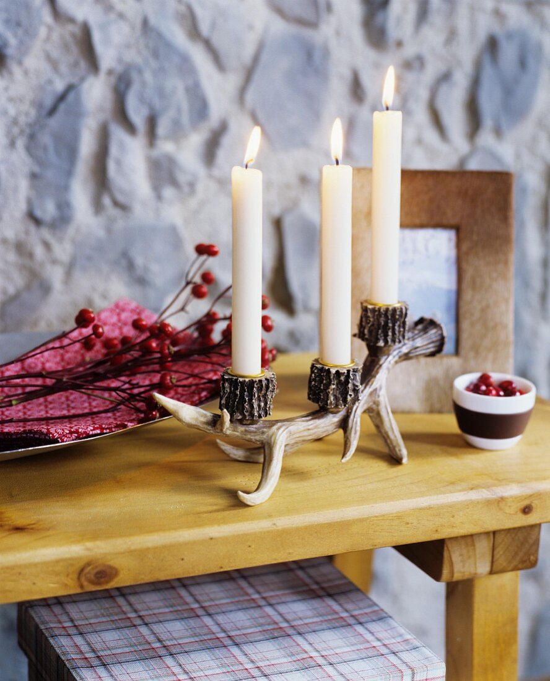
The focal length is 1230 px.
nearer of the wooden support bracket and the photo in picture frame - the wooden support bracket
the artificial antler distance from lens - 96.2 cm
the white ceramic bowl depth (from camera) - 101.0 cm
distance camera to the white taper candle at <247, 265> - 89.0 cm
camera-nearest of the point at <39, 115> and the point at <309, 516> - the point at <309, 516>
